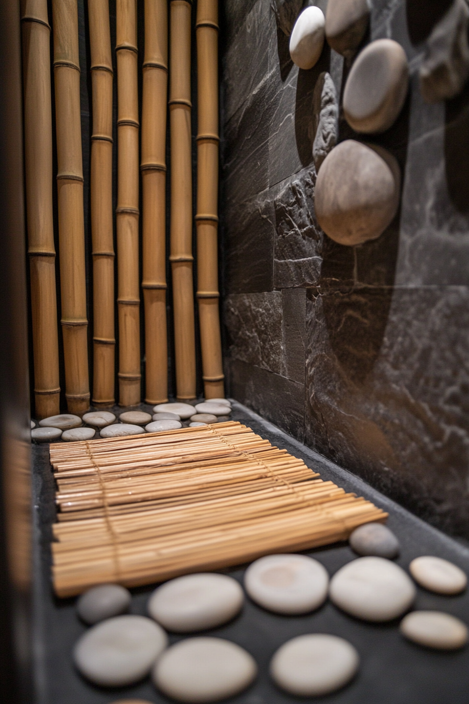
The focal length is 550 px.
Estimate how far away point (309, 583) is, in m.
0.566
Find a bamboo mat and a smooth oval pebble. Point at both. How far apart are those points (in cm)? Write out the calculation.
Bamboo mat: at (188, 506), depth ~ 69.7 cm
Smooth oval pebble: at (356, 193), depth ~ 71.6 cm
Gap in the image plane ~ 46.0 cm
Depth gap = 71.6 - 69.7 = 1.9 cm
Distance = sqrt(gap in the image plane**2 + depth gap**2) = sqrt(46.0**2 + 1.9**2) = 46.0 cm
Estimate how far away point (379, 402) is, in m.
0.757
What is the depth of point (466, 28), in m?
0.594
